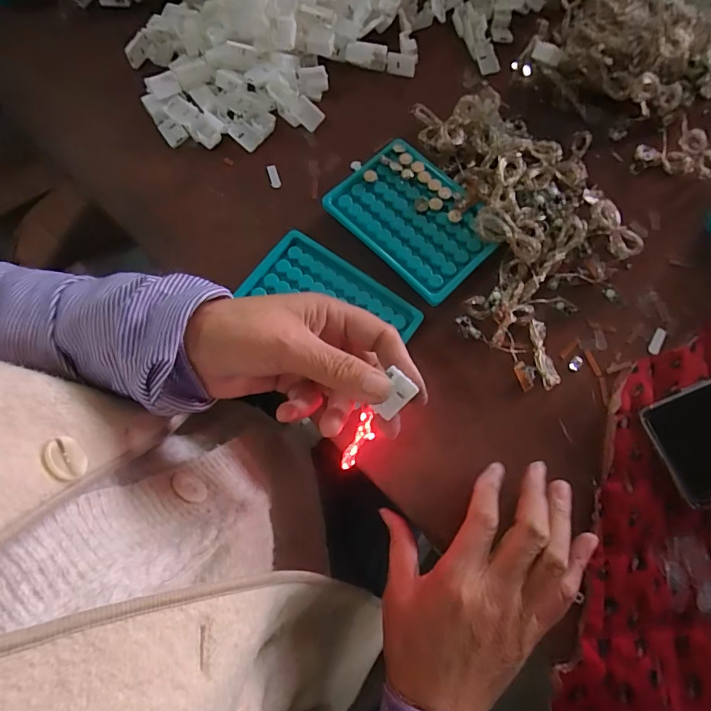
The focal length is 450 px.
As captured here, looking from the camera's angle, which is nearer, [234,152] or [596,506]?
[596,506]

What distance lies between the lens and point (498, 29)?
0.460 metres

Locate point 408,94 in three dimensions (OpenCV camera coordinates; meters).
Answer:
(0.050, -0.251, 0.427)

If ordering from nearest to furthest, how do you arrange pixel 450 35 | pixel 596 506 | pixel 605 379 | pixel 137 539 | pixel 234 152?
pixel 137 539
pixel 596 506
pixel 605 379
pixel 234 152
pixel 450 35

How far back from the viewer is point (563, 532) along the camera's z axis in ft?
0.929

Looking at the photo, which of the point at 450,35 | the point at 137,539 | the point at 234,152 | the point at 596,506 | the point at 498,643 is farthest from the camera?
the point at 450,35

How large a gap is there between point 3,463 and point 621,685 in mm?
369

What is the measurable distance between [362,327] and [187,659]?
0.615 ft

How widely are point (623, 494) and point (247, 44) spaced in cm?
47.9

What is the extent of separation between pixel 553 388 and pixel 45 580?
33.2cm

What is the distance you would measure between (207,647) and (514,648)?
0.594 feet

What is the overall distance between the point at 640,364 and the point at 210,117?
41.8 cm

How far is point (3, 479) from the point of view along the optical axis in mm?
190

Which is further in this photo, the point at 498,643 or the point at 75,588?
the point at 498,643

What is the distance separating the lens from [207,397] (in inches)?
11.02

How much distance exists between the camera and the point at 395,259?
1.195 feet

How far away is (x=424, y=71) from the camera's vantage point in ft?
1.465

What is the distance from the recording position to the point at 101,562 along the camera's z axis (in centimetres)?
21.0

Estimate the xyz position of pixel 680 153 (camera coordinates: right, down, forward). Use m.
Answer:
(0.300, -0.186, 0.411)

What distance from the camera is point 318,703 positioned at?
37.5cm

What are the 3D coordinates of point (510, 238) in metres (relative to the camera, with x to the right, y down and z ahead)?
(0.126, -0.095, 0.360)

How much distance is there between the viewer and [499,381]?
13.58 inches
